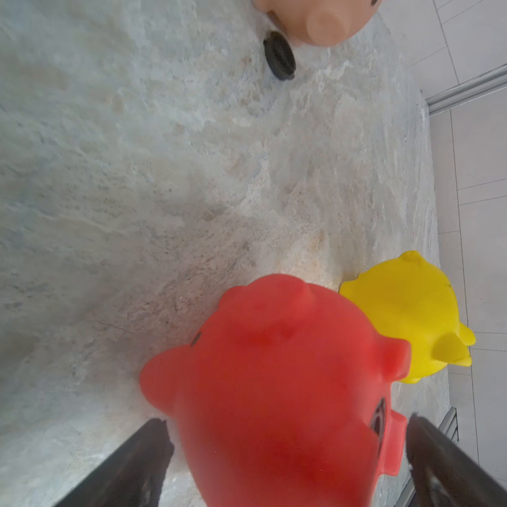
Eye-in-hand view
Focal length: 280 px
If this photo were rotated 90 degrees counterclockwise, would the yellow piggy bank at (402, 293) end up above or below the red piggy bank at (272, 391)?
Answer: Above.
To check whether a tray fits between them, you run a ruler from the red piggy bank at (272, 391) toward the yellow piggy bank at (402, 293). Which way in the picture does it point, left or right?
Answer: Right.
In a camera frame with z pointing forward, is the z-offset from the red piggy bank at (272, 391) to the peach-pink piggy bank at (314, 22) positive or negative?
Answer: Positive.
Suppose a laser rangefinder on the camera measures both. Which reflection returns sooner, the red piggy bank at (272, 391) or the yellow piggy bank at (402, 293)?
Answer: The red piggy bank.
